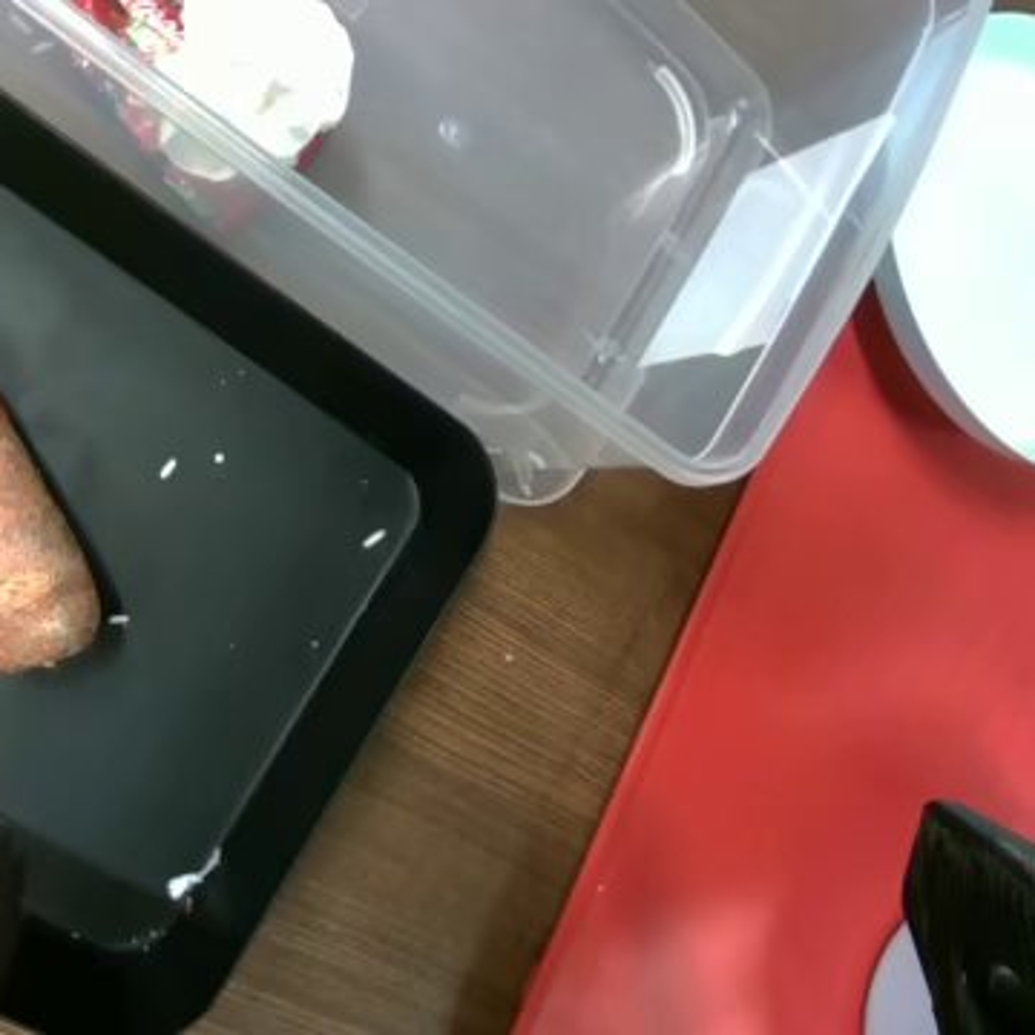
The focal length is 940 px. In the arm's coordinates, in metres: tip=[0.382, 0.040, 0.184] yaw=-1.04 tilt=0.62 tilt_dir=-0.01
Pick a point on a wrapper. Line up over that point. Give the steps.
Wrapper: at (231, 53)
Where the gripper would land: (230, 670)
Offset right in the image: about -0.009 m
Offset up in the image: about 0.161 m
Image right, in the arm's axes = (cos(yaw), sin(yaw)) = (cos(-1.04), sin(-1.04)) = (0.506, -0.862)
Image up, in the arm's axes = (-sin(yaw), cos(yaw)) = (0.862, 0.506)
Move = offset right * image right + offset up * image up = -0.009 * (0.506, -0.862) + 0.161 * (0.862, 0.506) = (0.134, 0.089) m
Goal = tip + move = (0.382, 0.040) + (0.134, 0.089) = (0.516, 0.129) m
Distance to move = sqrt(0.134^2 + 0.089^2) = 0.161 m
Lined up before moving (within 0.02 m)? 0.161 >= 0.02, so no
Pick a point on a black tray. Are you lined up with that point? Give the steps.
Black tray: at (288, 659)
Where the gripper would land: (230, 670)
Offset right in the image: about 0.018 m
Offset up in the image: about 0.002 m
Image right, in the arm's axes = (cos(yaw), sin(yaw)) = (cos(-1.04), sin(-1.04)) = (0.506, -0.862)
Image up, in the arm's axes = (-sin(yaw), cos(yaw)) = (0.862, 0.506)
Move = offset right * image right + offset up * image up = 0.018 * (0.506, -0.862) + 0.002 * (0.862, 0.506) = (0.011, -0.015) m
Goal = tip + move = (0.382, 0.040) + (0.011, -0.015) = (0.393, 0.025) m
Distance to move = sqrt(0.011^2 + (-0.015)^2) = 0.019 m
Lined up (within 0.02 m)? 0.019 < 0.02, so yes
